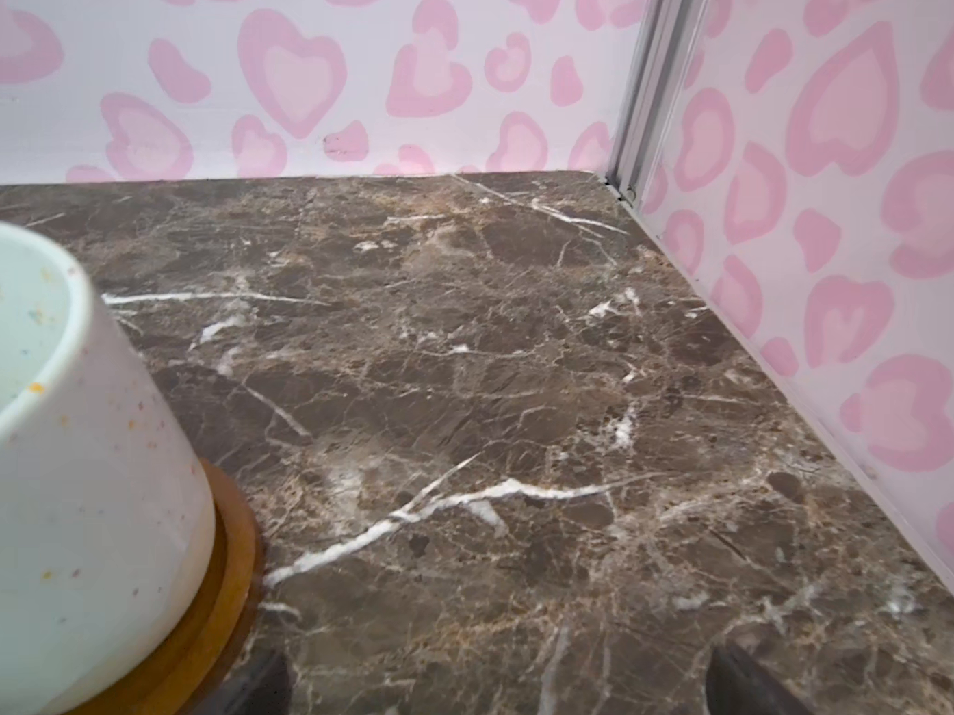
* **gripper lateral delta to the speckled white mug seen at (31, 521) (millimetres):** left: 85
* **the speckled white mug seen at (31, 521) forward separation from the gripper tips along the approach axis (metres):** 0.007
